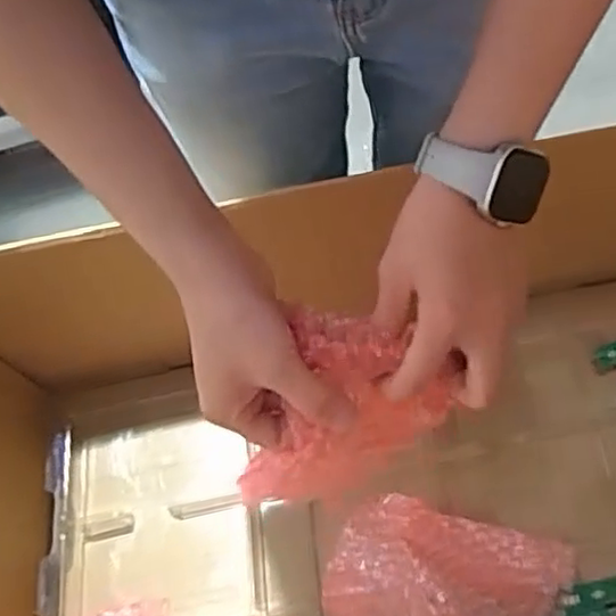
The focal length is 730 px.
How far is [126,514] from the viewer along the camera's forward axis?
677 millimetres

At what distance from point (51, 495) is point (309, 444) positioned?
0.369m

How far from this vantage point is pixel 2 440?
65.5 centimetres

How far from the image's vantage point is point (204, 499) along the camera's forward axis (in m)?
0.695

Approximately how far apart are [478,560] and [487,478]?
0.144 metres

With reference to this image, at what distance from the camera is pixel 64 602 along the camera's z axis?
65.3 cm

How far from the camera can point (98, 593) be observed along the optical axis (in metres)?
0.676

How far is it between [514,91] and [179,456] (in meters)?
0.483

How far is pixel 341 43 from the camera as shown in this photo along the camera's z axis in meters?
0.476

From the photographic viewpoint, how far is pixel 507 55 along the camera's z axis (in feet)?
1.105

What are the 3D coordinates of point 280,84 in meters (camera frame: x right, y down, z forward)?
(-0.017, -0.163, 0.531)

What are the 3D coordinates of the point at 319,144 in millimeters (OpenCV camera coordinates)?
(13, -140, 618)

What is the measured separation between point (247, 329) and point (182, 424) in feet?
1.178

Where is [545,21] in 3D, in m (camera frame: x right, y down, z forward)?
(0.113, -0.136, 0.325)

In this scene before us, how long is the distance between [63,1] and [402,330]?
0.771ft

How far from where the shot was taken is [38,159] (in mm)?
1653

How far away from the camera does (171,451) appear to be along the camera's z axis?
70.2 cm
